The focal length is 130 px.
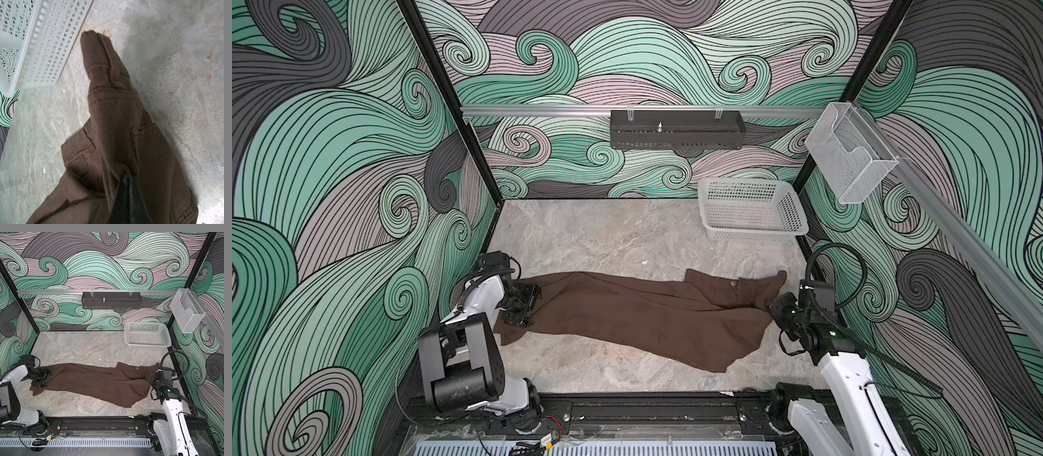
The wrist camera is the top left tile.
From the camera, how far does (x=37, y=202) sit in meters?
0.45

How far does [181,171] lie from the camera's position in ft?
0.53

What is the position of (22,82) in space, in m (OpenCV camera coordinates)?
(-0.190, -0.060, 0.296)

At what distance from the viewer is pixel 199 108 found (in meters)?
0.16

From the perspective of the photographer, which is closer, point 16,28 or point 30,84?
point 30,84

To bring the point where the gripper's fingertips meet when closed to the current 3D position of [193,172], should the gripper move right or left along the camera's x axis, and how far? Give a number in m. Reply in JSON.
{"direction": "right", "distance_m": 0.102}

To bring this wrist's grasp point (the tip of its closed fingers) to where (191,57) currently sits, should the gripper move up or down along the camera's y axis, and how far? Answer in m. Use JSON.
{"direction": "up", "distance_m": 0.120}

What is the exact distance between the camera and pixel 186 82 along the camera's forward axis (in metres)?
0.17

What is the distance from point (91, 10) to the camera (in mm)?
287

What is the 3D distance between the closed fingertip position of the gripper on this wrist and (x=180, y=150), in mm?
118

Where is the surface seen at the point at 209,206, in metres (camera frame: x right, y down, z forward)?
(0.127, 0.116, 0.150)

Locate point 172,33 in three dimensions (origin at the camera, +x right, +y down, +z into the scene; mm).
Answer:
(91, -110, 177)

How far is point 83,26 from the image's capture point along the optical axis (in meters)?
0.30

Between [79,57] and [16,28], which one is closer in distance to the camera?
[79,57]

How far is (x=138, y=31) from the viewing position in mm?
213

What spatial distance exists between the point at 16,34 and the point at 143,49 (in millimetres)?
418

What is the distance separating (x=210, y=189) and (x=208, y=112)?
9.4cm

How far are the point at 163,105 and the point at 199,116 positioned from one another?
0.05m

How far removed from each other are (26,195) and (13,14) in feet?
1.83

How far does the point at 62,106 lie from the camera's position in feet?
1.18

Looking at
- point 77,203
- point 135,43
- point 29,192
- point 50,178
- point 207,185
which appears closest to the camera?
point 207,185

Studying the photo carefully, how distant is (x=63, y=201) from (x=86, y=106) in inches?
8.30

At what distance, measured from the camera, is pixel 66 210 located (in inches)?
11.08

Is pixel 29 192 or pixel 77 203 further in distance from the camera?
pixel 29 192

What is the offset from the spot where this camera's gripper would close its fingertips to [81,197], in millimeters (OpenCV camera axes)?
(-69, 112, 170)

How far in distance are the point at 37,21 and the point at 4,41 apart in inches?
10.48

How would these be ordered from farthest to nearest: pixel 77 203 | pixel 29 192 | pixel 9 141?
pixel 9 141
pixel 29 192
pixel 77 203
